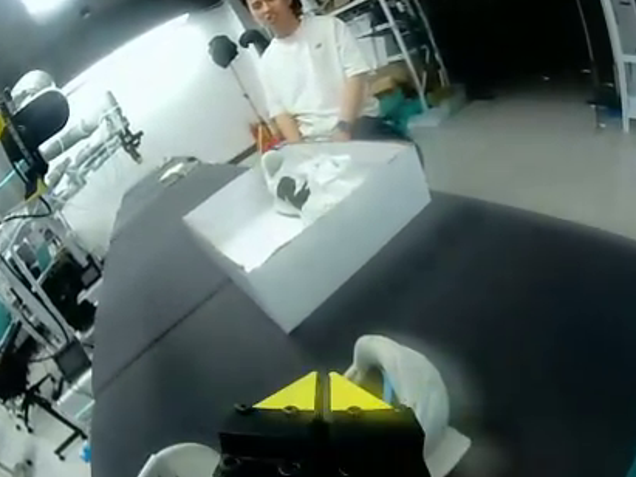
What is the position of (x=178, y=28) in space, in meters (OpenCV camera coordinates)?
(-2.000, -3.013, 3.669)

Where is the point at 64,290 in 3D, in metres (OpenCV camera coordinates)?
(-2.655, 0.497, 2.629)

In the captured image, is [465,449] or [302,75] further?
[302,75]

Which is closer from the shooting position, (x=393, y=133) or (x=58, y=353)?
(x=393, y=133)

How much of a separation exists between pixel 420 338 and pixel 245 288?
0.269 metres

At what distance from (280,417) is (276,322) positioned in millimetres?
346

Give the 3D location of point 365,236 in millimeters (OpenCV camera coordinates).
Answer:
(61, -3, 419)

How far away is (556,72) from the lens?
2816 mm

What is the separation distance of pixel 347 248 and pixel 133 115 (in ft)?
14.763

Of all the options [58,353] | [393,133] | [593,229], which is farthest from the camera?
[58,353]

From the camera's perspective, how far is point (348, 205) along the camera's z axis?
1.286 ft

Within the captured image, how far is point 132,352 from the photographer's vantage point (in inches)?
20.34

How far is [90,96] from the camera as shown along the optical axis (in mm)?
3330

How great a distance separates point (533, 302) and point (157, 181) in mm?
2515

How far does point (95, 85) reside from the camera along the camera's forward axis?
331.9cm

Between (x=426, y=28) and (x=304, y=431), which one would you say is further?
(x=426, y=28)

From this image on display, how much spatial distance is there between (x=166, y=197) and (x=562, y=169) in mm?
2283

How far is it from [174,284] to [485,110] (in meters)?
3.099

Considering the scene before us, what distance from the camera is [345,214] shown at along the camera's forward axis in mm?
393

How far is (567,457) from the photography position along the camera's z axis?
142mm

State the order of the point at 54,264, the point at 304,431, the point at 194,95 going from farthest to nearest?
the point at 194,95, the point at 54,264, the point at 304,431

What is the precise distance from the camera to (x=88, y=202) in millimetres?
3386

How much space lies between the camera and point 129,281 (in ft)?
2.723
